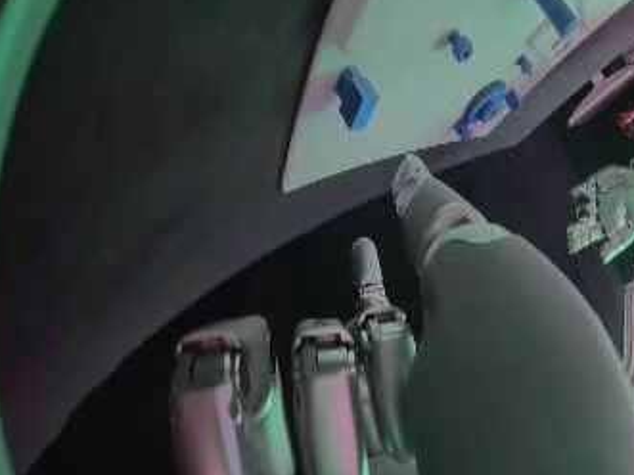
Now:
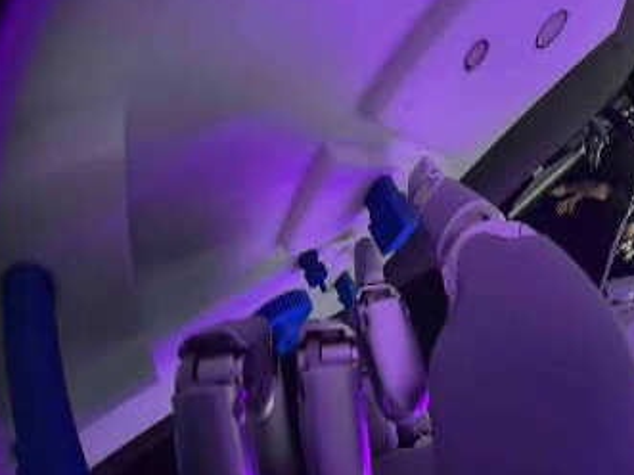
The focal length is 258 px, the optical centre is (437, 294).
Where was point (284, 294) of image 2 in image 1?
[500, 80]
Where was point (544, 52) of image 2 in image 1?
out of view
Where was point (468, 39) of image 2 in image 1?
out of view
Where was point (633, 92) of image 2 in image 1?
out of view
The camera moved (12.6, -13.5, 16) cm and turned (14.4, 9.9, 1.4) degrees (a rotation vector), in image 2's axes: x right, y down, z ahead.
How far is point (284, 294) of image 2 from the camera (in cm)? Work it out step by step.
Match in image 1: (500, 80)
Lens distortion: too large to triangulate
Estimated depth ≈ 15.9 cm
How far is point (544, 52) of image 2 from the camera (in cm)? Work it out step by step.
Match in image 1: out of view, so can't triangulate
Estimated depth ≈ 11.5 cm
